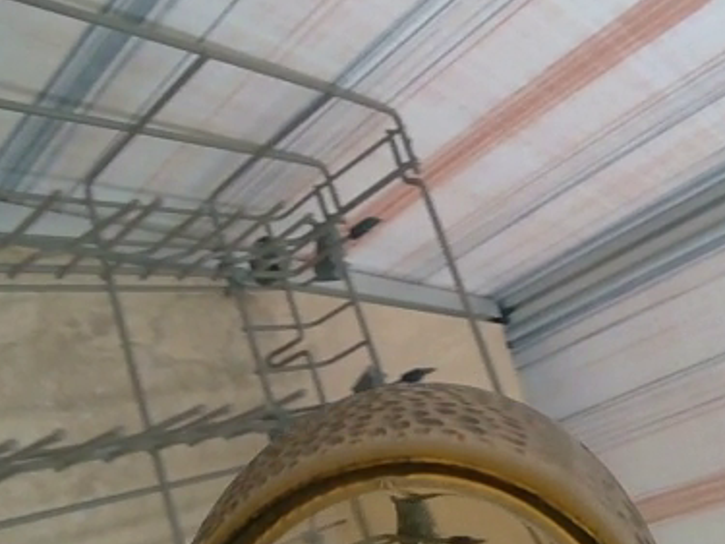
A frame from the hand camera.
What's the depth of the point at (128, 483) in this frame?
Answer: around 42.4 cm
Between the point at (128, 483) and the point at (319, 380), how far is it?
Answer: around 18.0 cm
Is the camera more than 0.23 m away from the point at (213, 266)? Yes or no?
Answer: yes
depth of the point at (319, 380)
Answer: around 57.0 cm
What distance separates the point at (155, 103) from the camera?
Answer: around 40.5 cm
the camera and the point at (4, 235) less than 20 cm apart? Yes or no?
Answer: no
